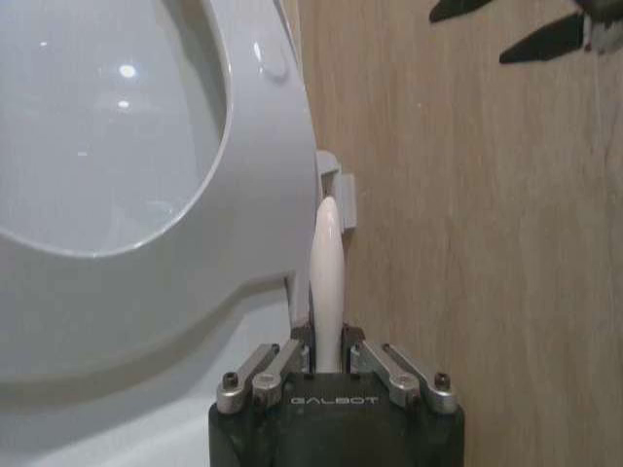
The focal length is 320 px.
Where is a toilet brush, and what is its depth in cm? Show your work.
Pixel: (326, 278)
Endpoints: (311, 284), (344, 284)
Span in pixels = 344 - 311 = 33 px
Actual span: about 2.0 cm
Distance from the camera = focal length * actual span / span in pixels = 320 * 2.0 / 33 = 19.4 cm
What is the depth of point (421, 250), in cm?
54.1
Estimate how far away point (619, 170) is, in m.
0.342
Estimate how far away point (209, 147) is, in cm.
30.7
